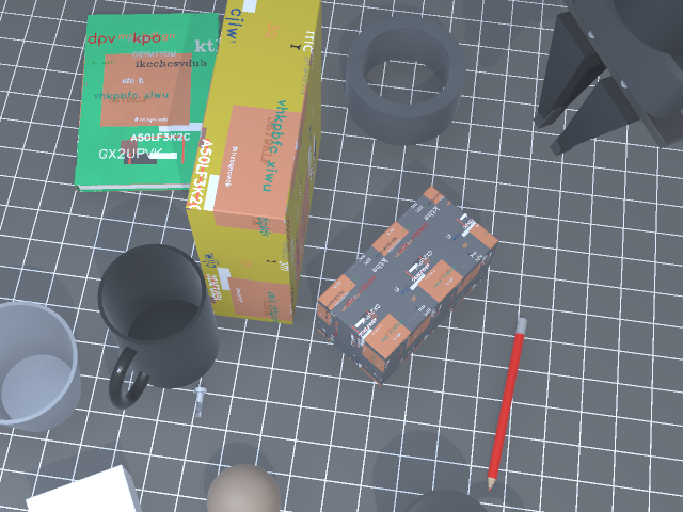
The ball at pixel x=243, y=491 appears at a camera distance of 75.0 centimetres.
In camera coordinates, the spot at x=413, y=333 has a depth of 78.9 centimetres.
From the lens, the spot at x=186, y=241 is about 88.3 centimetres away.
